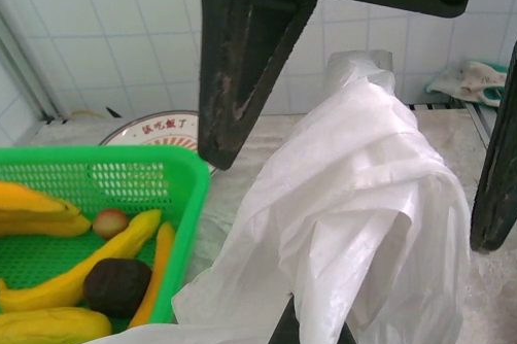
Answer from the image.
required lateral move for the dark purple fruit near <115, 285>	Left.
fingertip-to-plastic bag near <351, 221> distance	28 millimeters.
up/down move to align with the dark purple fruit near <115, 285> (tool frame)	Down: 189 millimeters.
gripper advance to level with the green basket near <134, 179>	345 millimeters.
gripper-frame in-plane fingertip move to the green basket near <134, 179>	Left: 203 millimeters; down: 146 millimeters.
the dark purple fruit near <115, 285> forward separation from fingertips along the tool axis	215 millimeters.
